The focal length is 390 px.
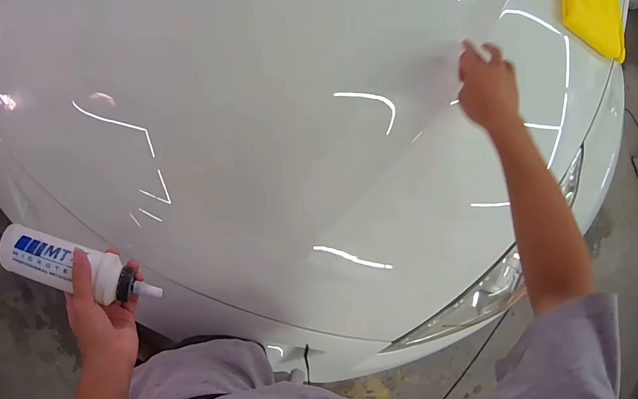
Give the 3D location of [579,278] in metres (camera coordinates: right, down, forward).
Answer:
(0.272, 0.090, 0.339)

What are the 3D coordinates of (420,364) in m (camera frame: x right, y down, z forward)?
(0.424, 0.688, 1.487)

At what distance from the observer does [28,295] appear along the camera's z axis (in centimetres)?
120.1

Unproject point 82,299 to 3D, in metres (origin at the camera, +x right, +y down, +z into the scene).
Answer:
(-0.241, 0.112, 0.345)

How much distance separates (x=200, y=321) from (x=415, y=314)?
439mm

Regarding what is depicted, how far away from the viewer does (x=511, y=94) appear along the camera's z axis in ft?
1.544

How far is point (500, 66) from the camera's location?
489 millimetres

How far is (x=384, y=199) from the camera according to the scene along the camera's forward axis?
650 mm

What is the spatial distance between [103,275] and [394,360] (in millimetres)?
640

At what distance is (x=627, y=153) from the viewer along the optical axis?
1.951 metres

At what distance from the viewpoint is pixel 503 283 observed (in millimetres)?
721

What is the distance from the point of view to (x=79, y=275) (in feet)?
1.144

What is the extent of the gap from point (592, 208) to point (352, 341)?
2.036 feet

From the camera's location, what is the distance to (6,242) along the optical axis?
33.8cm

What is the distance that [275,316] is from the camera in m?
0.727
